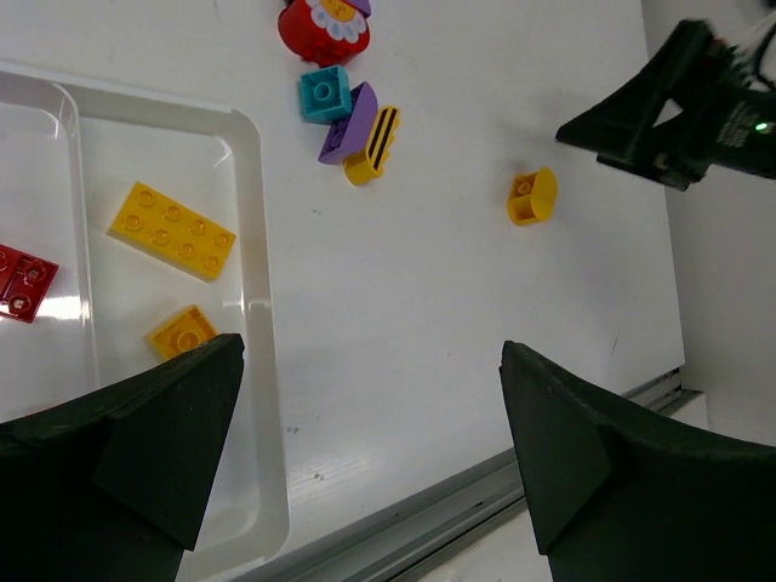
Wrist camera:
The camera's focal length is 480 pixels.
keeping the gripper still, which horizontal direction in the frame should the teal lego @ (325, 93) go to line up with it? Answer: right
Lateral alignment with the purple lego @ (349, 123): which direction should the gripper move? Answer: left
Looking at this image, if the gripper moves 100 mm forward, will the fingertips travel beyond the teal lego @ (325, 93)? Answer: no
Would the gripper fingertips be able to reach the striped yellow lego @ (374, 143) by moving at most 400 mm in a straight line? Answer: yes
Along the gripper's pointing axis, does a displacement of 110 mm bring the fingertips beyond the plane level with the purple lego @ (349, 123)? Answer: no
